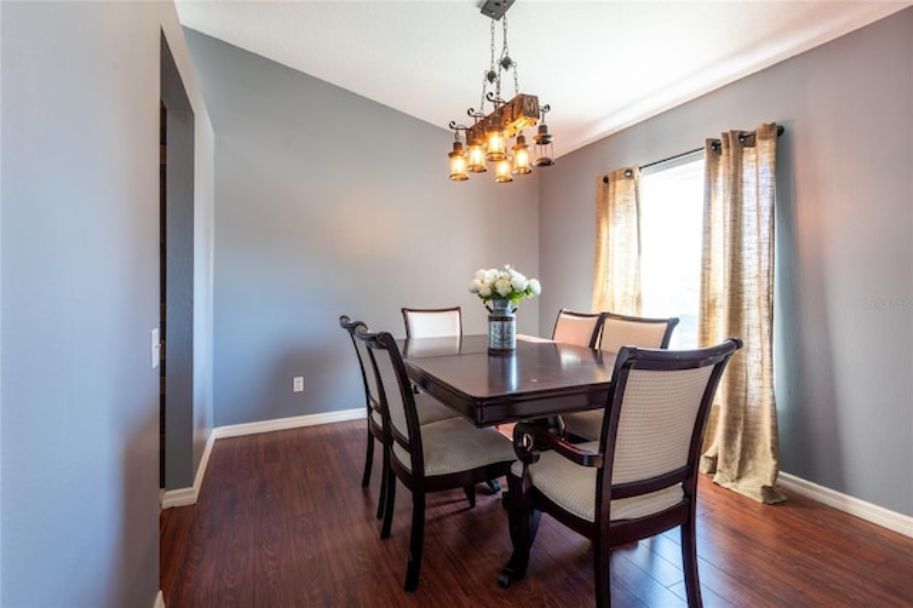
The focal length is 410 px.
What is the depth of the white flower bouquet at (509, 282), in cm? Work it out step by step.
Endpoints: (469, 283), (541, 288)
Physical size ≈ 38.4 cm
Size in the image = sqrt((541 - 469)^2 + (288 - 283)^2) = 72 px
Distance = focal length * physical size / size in the image = 410 * 38.4 / 72 = 218.7 cm
